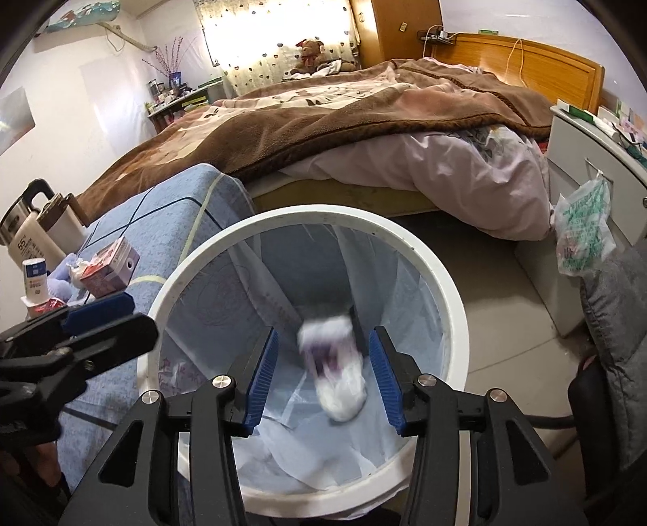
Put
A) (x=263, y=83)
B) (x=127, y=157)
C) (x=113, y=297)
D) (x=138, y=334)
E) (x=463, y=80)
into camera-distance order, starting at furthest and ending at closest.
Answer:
(x=263, y=83) > (x=127, y=157) > (x=463, y=80) > (x=113, y=297) > (x=138, y=334)

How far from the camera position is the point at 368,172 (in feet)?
1.670

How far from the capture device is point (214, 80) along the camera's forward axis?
1.823 m

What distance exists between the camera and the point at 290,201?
22.51 inches

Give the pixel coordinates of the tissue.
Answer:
(342, 397)

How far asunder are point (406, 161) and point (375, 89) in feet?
2.061

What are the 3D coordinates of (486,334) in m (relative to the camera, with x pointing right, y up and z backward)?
(0.471, -0.177, -0.586)

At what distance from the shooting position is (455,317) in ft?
0.446

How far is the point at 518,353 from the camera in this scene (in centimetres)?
52.0

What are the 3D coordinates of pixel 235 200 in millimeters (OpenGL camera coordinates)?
(-168, 141, -450)

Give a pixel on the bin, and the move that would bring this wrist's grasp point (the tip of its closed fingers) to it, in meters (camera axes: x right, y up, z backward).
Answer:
(441, 275), offset (0.080, 0.034, -0.027)

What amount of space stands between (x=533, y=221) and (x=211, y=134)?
871 millimetres

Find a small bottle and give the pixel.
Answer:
(34,279)

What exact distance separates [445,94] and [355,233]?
65.5 centimetres

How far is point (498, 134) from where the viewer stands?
432mm

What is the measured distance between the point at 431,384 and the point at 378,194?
54.0 cm

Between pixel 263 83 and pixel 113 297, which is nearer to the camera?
pixel 113 297

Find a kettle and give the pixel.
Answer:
(28, 235)

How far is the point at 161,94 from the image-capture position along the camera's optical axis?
165.6 centimetres

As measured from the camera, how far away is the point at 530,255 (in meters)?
0.615

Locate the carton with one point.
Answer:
[328,344]

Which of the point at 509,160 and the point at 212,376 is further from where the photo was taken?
the point at 509,160
